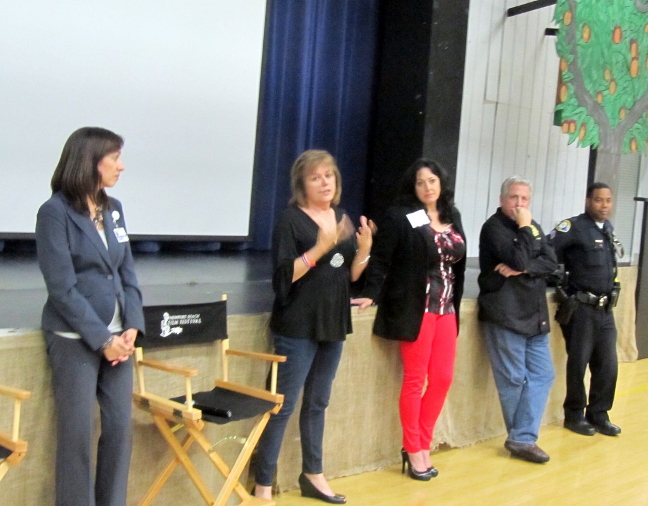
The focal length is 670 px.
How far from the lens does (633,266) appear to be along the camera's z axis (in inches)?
213

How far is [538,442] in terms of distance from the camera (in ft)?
12.0

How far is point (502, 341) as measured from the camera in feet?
11.1

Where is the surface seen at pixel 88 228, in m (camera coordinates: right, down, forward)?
(-0.67, -0.07, 1.91)

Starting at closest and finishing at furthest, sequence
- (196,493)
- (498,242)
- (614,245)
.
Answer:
(196,493) → (498,242) → (614,245)

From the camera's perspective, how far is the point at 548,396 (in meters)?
4.01

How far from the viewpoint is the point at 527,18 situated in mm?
6172

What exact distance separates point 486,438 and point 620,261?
3.19m

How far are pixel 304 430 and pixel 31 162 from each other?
2.22m

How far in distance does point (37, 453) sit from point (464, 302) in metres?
2.10

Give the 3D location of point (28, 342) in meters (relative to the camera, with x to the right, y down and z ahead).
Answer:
(-0.89, 0.27, 2.03)

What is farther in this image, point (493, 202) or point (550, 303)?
point (493, 202)

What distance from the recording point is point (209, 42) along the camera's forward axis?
4359mm

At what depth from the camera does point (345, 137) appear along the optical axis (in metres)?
5.26

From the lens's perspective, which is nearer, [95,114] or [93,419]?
[93,419]

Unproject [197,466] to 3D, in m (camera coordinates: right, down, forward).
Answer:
(-0.47, 0.80, 2.53)

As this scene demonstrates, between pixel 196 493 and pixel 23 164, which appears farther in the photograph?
pixel 23 164

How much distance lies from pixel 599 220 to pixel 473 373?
45.0 inches

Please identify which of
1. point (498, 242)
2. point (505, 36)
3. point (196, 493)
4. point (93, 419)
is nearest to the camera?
point (93, 419)

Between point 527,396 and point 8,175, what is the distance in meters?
2.97

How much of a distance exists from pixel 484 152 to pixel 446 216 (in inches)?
130

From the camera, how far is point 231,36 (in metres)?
4.48

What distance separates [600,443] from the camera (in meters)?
3.67
